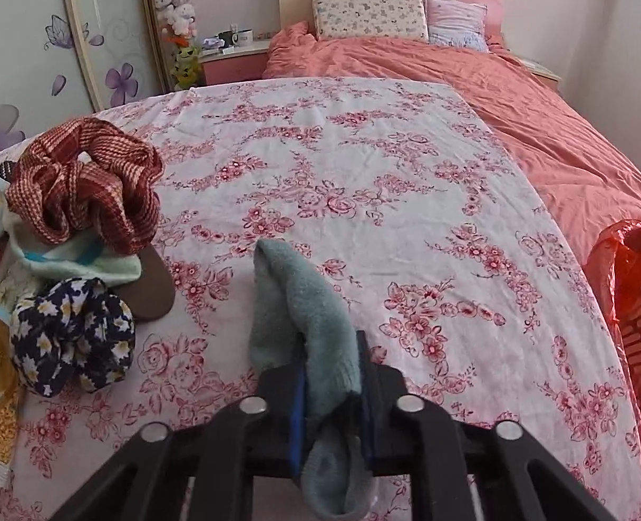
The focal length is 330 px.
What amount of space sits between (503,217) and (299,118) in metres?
0.188

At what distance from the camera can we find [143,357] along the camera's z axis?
128mm

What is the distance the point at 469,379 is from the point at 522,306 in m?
0.052

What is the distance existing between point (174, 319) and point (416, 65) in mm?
1502

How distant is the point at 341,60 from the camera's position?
48.15 inches

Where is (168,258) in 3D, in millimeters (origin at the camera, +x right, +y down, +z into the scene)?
(-84, -1, 165)

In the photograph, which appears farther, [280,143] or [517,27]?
[517,27]

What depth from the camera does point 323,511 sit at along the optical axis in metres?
0.074

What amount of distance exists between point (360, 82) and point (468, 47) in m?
1.811

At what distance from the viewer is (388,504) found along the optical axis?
0.089 metres

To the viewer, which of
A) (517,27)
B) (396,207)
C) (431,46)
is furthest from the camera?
(517,27)

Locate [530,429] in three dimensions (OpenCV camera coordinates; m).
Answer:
(0.087, 0.070, 0.100)

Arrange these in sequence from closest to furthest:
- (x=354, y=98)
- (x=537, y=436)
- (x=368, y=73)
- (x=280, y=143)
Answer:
(x=537, y=436)
(x=280, y=143)
(x=354, y=98)
(x=368, y=73)

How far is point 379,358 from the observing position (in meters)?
0.128

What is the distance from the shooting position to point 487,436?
0.062 metres

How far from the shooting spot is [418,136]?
24.7cm

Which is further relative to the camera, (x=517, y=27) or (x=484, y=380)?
(x=517, y=27)

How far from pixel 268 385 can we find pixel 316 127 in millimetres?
225

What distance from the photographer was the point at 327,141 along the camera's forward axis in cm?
23.9

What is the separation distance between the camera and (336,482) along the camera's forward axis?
78 mm

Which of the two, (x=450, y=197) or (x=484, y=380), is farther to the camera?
(x=450, y=197)

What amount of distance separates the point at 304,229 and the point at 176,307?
0.260ft

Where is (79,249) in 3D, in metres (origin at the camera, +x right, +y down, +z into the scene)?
(-0.106, -0.005, 0.114)
